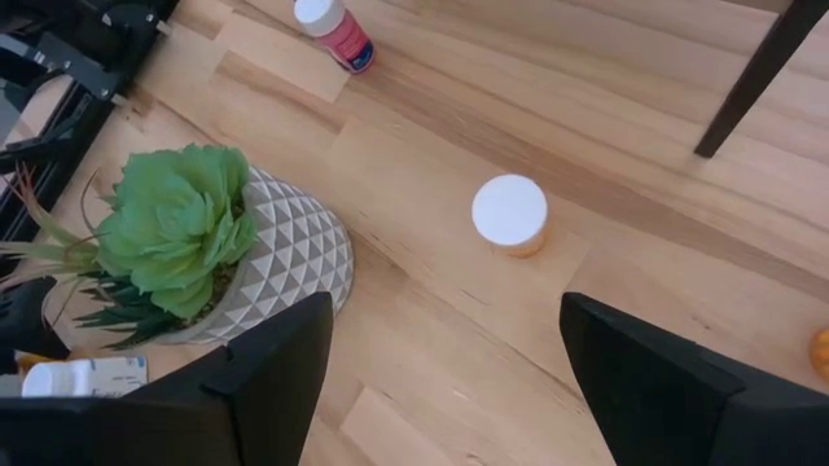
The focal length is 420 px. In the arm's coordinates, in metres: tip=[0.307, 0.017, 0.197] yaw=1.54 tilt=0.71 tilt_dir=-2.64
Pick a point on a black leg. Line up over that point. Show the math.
Black leg: pixel (763, 73)
Where the gripper would land: (546, 327)
Offset right in the picture ~ 0.114 m
Offset up in the picture ~ 0.109 m
Picture right, in the arm's axes = (cos(yaw), sin(yaw)) = (cos(1.54), sin(1.54)) = (0.031, 1.000)
Picture up, in the arm's axes = (-sin(yaw), cos(yaw)) = (-1.000, 0.031)
Move = offset right * picture right + offset up * picture up = 0.114 * (0.031, 1.000) + 0.109 * (-1.000, 0.031) = (-0.105, 0.117) m
Target = tip + move = (0.307, 0.017) + (-0.105, 0.117) = (0.202, 0.134) m
Distance to move = sqrt((-0.105)**2 + 0.117**2) = 0.157 m
Lined up to begin with (within 0.02 m)? 0.157 >= 0.02, so no
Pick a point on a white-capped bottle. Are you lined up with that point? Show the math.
White-capped bottle: pixel (508, 216)
Where the gripper would land: (546, 327)
Offset right in the picture ~ -0.011 m
Offset up in the picture ~ 0.064 m
Picture right, in the arm's axes = (cos(yaw), sin(yaw)) = (cos(1.54), sin(1.54)) = (0.031, 1.000)
Picture up, in the arm's axes = (-sin(yaw), cos(yaw)) = (-1.000, 0.031)
Move = offset right * picture right + offset up * picture up = -0.011 * (0.031, 1.000) + 0.064 * (-1.000, 0.031) = (-0.064, -0.009) m
Target = tip + move = (0.307, 0.017) + (-0.064, -0.009) = (0.243, 0.008) m
Distance to move = sqrt((-0.064)**2 + (-0.009)**2) = 0.065 m
Lined up (within 0.02 m)? 0.065 >= 0.02, so no
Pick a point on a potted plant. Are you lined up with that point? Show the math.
Potted plant: pixel (207, 246)
Where the gripper would land: (546, 327)
Offset right in the picture ~ -0.159 m
Offset up in the picture ~ 0.040 m
Picture right, in the arm's axes = (cos(yaw), sin(yaw)) = (cos(1.54), sin(1.54)) = (0.031, 1.000)
Picture up, in the arm's axes = (-sin(yaw), cos(yaw)) = (-1.000, 0.031)
Move = offset right * picture right + offset up * picture up = -0.159 * (0.031, 1.000) + 0.040 * (-1.000, 0.031) = (-0.045, -0.158) m
Target = tip + move = (0.307, 0.017) + (-0.045, -0.158) = (0.262, -0.141) m
Distance to move = sqrt((-0.045)**2 + (-0.158)**2) = 0.164 m
Lined up (within 0.02 m)? 0.164 >= 0.02, so no
